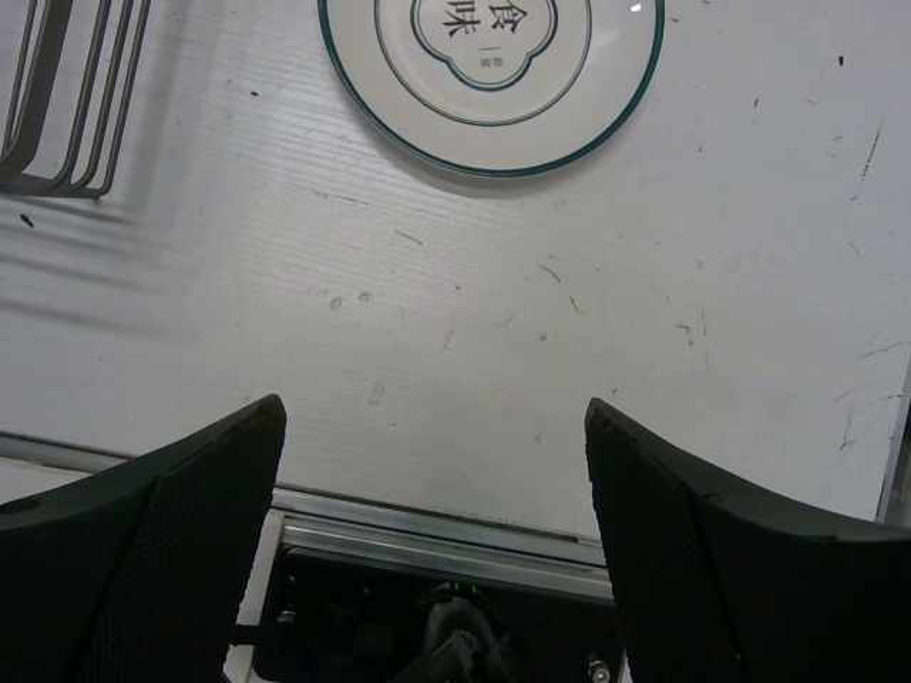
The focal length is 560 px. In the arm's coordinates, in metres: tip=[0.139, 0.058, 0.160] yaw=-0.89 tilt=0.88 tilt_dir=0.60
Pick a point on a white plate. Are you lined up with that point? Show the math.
White plate: at (501, 88)
Where the gripper would land, going straight down: (416, 376)
Offset right in the image ≈ 0.044 m
Offset up in the image ≈ 0.155 m
Image right, in the arm's axes = (cos(yaw), sin(yaw)) = (cos(-0.89), sin(-0.89)) = (0.629, -0.777)
Image up, in the arm's axes = (-sin(yaw), cos(yaw)) = (0.777, 0.629)
Move = offset right × image right + offset up × image up = 0.044 × (0.629, -0.777) + 0.155 × (0.777, 0.629) = (0.148, 0.063) m
Goal = tip + move = (0.139, 0.058) + (0.148, 0.063) = (0.287, 0.121) m
Length of the move = √(0.148² + 0.063²) = 0.161 m
Lined up (within 0.02 m)? 0.161 ≥ 0.02, so no
